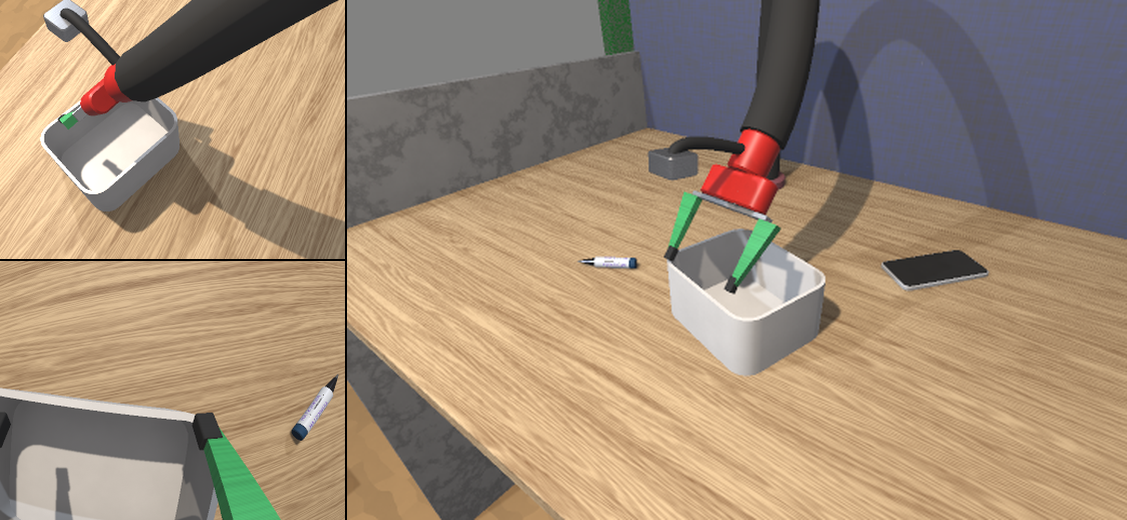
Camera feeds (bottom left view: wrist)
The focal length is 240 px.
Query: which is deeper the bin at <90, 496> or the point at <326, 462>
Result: The point at <326, 462>
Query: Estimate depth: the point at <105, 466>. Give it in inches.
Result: Approximately 8.1 in
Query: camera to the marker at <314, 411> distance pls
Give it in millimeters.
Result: Approximately 231 mm
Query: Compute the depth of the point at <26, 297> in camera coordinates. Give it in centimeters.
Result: Approximately 20.3 cm
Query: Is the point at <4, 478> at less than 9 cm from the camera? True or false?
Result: False
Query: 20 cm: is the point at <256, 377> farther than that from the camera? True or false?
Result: True
